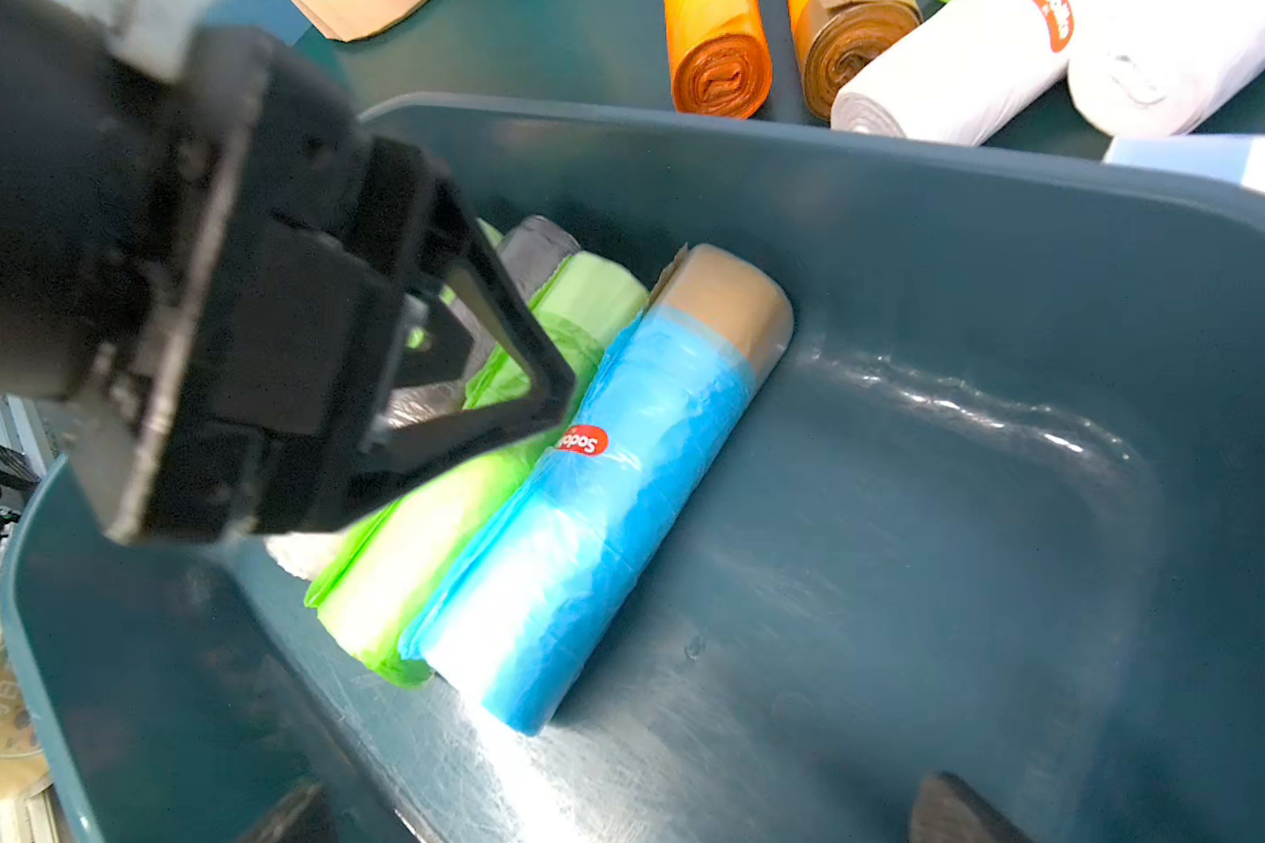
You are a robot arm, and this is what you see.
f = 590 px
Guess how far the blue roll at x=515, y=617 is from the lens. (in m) In camera coordinates, the blue roll at x=515, y=617 has a depth of 0.165 m.
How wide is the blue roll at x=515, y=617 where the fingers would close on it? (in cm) The blue roll at x=515, y=617 is roughly 4.1 cm across.
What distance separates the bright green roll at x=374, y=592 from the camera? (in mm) The bright green roll at x=374, y=592 sits 186 mm from the camera.
